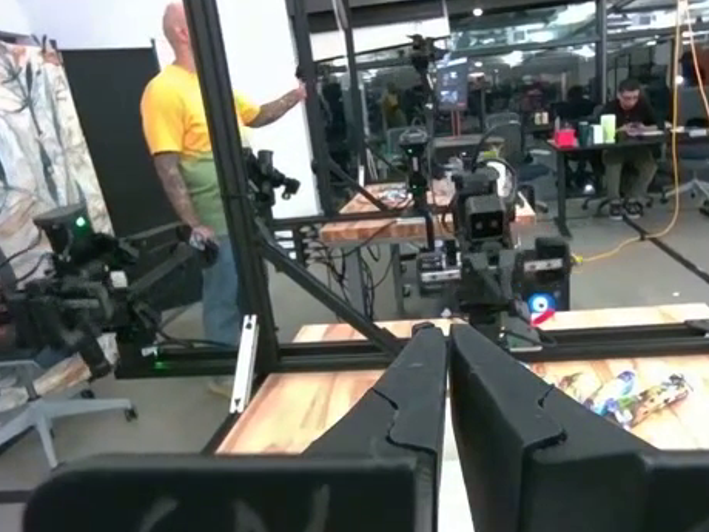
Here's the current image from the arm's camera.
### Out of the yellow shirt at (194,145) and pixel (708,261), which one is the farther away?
pixel (708,261)

